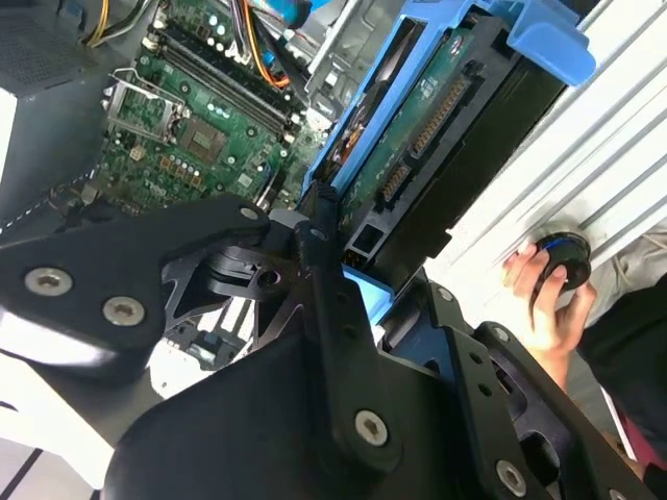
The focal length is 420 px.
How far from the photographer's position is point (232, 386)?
0.221 ft

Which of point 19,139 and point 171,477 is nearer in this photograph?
point 171,477

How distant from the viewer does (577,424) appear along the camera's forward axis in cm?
9.3

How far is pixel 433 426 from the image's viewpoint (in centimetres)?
7.7

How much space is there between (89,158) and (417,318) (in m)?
0.446

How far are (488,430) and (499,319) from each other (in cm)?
50.7

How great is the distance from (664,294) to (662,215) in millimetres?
335

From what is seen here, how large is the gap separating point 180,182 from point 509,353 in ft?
1.374

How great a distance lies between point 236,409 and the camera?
64 millimetres

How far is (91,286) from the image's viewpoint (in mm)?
68

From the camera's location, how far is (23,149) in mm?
317

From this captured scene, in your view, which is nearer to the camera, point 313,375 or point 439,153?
point 313,375

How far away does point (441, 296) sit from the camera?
12.5 centimetres

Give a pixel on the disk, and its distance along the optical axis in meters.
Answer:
[417,135], 0.113 meters

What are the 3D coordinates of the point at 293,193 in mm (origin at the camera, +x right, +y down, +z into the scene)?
(-41, -59, 449)

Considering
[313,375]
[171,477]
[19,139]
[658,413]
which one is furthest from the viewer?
[658,413]

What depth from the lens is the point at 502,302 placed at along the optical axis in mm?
526

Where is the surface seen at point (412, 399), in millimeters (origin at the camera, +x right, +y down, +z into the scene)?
(16, 30, 81)
